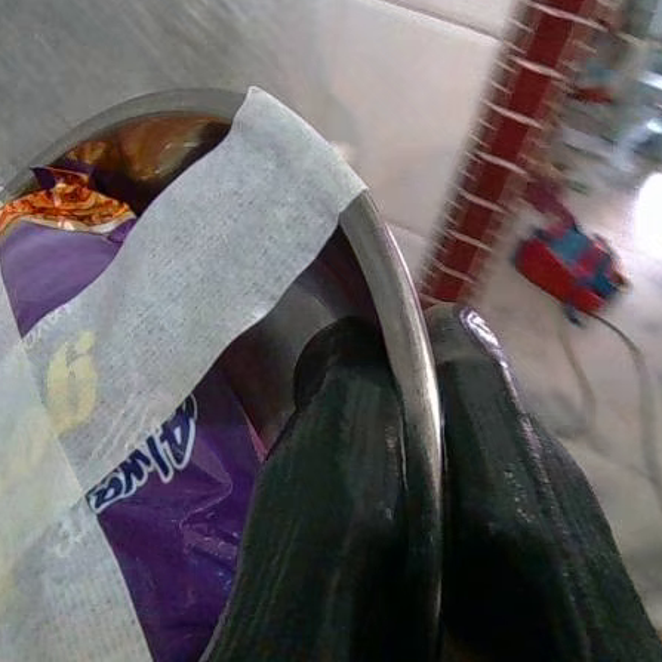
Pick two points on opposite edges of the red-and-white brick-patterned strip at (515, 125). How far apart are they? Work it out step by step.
True size ≈ 6.9 cm
Edges: (481, 111), (545, 138)
Apparent size = √((545 − 481)² + (138 − 111)²) = 69 px
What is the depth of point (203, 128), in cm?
11.7
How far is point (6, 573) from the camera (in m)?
0.095
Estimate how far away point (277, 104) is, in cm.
9.3
